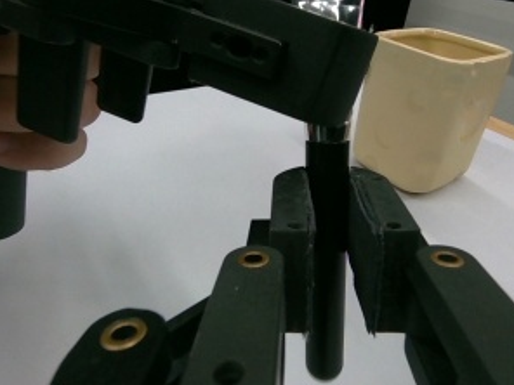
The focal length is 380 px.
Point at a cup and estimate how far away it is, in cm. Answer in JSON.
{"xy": [426, 106], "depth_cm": 25.4}
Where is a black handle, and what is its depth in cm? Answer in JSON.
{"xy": [327, 288], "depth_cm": 8.9}
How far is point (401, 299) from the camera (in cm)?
7.5
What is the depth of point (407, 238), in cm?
7.1
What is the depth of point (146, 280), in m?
0.21
